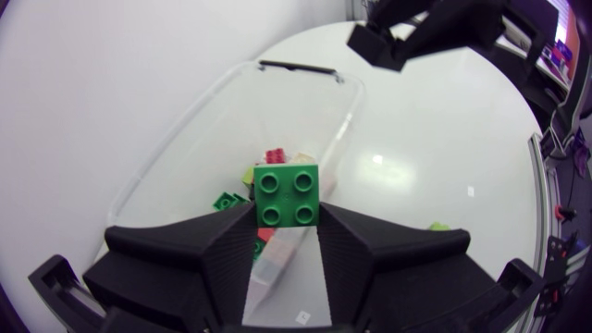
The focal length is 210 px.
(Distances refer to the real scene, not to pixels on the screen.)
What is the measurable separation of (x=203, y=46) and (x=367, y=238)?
0.587 m

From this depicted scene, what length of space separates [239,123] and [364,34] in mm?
228

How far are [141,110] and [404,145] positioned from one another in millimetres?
563

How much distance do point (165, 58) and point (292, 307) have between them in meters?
0.552

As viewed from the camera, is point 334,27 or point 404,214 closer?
point 404,214

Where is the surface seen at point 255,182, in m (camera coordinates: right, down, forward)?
(-0.015, 0.015, 0.096)

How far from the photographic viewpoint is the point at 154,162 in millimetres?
459

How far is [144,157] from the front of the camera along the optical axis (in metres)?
0.432

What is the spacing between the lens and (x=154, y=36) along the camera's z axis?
35.1 centimetres

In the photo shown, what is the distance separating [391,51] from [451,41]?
41 millimetres

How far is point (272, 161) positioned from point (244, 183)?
0.198ft

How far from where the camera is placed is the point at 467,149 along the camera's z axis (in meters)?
0.307

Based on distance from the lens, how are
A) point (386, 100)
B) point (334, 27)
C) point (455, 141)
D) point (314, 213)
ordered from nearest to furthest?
point (314, 213) → point (455, 141) → point (386, 100) → point (334, 27)

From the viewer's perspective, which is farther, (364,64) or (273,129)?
(364,64)

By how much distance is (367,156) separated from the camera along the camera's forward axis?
0.351 metres

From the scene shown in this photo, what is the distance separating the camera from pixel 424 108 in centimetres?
38.9

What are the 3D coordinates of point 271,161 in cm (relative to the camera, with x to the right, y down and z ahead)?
(-2.7, 1.8, 35.3)

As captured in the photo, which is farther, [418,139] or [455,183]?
[418,139]

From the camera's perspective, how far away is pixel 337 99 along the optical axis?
24.2 centimetres

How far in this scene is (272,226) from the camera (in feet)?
0.309

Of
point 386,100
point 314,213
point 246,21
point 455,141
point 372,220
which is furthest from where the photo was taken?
point 246,21

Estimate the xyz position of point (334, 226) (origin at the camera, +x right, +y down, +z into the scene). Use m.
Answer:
(0.017, 0.027, 0.070)

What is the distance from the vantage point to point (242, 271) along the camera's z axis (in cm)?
7.2
